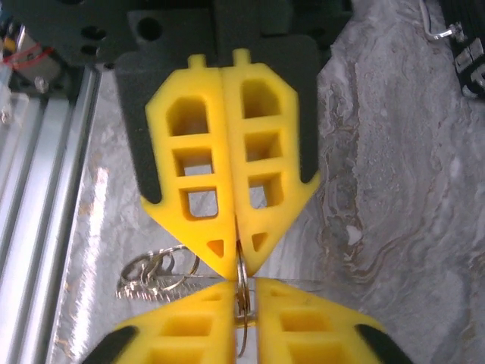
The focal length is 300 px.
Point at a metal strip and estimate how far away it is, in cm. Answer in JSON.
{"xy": [20, 267], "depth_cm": 26.9}
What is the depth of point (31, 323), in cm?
25.4
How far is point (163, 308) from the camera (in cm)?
7.3
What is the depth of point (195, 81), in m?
0.074
